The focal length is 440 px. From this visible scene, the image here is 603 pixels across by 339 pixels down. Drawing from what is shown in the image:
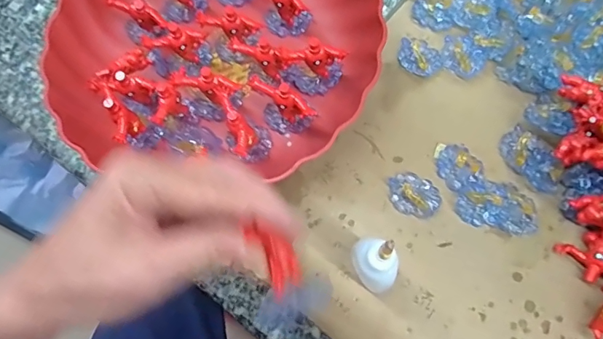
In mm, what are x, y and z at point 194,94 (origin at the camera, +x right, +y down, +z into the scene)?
(-86, -60, 357)

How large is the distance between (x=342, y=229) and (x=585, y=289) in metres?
0.168

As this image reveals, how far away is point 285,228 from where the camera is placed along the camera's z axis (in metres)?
0.188

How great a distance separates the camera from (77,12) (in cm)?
35.1

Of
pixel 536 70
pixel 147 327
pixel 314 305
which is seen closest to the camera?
pixel 314 305

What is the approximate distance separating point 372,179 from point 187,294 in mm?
274

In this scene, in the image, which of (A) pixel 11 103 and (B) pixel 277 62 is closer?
(B) pixel 277 62

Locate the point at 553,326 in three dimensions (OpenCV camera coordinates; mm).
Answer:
(166, 103, 293)

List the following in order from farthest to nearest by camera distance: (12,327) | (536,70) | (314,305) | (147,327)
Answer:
(147,327) → (536,70) → (314,305) → (12,327)

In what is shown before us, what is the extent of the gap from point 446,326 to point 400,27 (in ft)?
0.789

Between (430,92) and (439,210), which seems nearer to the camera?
(439,210)

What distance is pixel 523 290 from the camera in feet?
0.992

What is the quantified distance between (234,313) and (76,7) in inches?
10.48

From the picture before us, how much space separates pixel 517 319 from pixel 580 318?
0.135ft

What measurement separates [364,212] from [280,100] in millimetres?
101

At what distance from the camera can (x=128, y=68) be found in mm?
341

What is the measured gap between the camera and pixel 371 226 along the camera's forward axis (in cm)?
32.1

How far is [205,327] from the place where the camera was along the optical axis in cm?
49.7

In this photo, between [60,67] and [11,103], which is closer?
[60,67]

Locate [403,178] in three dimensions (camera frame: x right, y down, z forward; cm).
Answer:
(7.5, 0.7, 32.8)

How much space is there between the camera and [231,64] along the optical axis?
0.368 meters

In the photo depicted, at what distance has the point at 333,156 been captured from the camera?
1.104ft

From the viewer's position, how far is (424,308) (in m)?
0.301
